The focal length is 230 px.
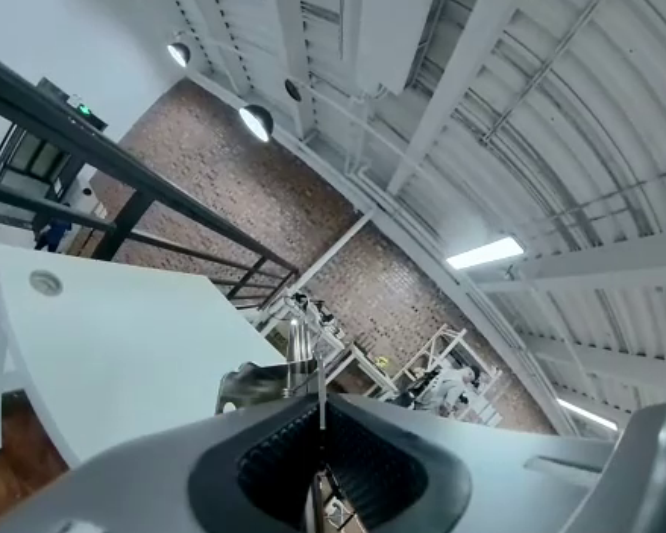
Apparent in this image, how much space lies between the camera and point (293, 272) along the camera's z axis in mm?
3367

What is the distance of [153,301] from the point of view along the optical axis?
519mm

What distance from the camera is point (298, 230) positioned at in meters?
3.742

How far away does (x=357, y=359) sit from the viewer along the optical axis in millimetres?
3273

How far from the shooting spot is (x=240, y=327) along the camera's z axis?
0.838 m

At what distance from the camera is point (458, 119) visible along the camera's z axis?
70.26 inches

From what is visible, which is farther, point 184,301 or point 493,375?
point 493,375

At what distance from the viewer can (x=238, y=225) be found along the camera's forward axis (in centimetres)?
375.1

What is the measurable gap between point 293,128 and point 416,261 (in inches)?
131.70

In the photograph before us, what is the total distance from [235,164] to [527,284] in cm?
479.3

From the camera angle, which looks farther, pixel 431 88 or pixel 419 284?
pixel 419 284

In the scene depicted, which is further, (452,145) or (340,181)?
(340,181)

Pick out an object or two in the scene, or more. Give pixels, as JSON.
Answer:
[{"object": "clip", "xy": [267, 386]}]

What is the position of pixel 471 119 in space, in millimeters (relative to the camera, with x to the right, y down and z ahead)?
(1214, -1310, 1685)

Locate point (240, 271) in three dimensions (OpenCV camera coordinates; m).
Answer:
(-1.546, 0.064, 3.655)

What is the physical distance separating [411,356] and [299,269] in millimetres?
2318

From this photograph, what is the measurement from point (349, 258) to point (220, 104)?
4.348 meters

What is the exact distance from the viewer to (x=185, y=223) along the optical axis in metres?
3.753
